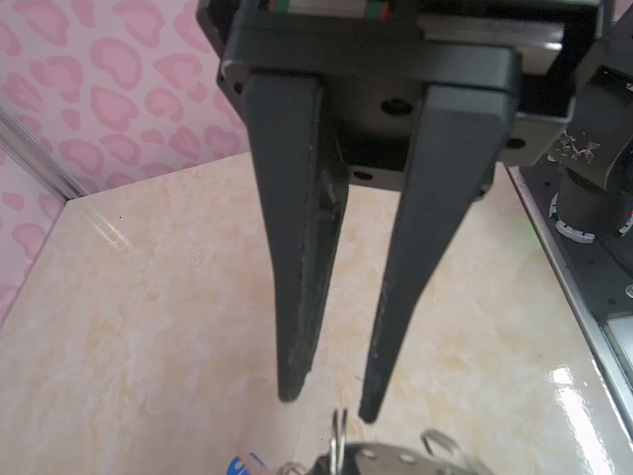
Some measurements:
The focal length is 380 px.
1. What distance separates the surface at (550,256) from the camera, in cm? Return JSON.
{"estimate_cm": 36.3}
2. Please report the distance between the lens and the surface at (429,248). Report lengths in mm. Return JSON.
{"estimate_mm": 87}
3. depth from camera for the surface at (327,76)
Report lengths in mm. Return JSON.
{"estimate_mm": 94}
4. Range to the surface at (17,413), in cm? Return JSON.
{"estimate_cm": 44.4}
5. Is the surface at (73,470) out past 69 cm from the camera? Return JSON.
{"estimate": false}
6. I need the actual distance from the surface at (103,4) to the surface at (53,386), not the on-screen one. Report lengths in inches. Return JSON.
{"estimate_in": 18.4}
